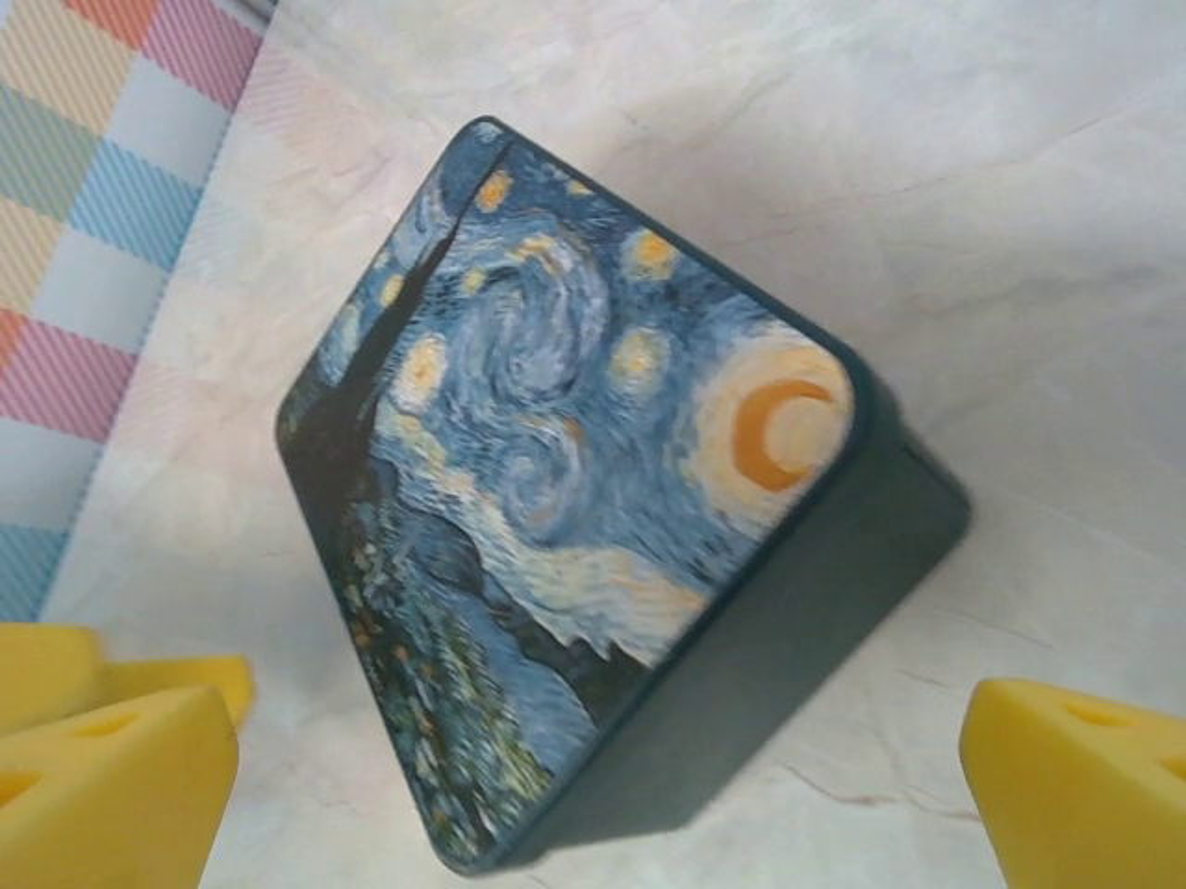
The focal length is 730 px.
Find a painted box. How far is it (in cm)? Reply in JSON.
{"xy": [575, 519], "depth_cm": 14.9}
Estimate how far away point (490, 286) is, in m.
0.19
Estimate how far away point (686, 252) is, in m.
0.15
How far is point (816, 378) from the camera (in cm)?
12.3
